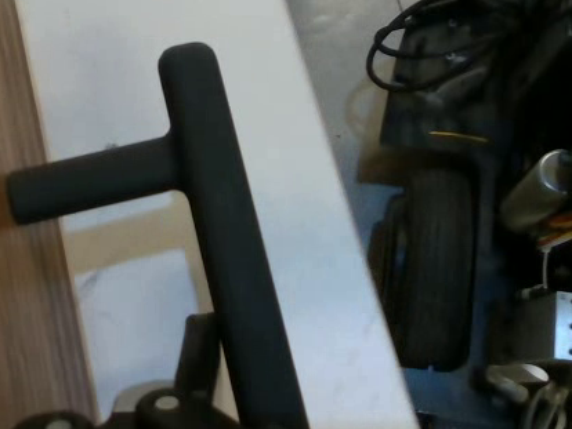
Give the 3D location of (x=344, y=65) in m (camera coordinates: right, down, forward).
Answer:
(0.069, -0.176, 0.980)

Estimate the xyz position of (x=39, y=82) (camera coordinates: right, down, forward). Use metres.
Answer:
(-0.082, -0.044, 0.276)

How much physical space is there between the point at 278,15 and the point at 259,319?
0.485 ft

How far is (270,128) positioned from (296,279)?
0.166ft

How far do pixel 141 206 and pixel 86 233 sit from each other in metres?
0.020

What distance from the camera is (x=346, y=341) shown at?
26.2 centimetres

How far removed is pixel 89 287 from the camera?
261 millimetres

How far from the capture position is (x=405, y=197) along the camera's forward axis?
776 millimetres

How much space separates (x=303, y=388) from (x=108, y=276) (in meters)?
0.070

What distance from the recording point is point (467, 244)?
0.734 m

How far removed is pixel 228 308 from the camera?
16.7 cm

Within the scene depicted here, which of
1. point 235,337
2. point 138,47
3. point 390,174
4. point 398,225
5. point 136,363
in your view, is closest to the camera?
point 235,337

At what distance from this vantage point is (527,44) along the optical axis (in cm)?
76.7

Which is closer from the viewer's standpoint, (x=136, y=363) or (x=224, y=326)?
(x=224, y=326)

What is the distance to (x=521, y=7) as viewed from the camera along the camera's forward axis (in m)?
0.782

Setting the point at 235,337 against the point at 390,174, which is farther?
the point at 390,174

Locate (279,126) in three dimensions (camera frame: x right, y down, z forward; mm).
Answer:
(-2, -29, 276)

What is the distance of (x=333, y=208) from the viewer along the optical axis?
27.1 cm

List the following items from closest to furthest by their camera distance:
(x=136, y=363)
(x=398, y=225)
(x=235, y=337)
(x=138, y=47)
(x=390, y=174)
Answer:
1. (x=235, y=337)
2. (x=136, y=363)
3. (x=138, y=47)
4. (x=398, y=225)
5. (x=390, y=174)

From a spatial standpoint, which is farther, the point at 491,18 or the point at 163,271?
the point at 491,18

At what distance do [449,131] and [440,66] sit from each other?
7.1 cm

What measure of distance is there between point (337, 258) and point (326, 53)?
746mm

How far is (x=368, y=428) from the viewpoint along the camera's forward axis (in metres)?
0.256
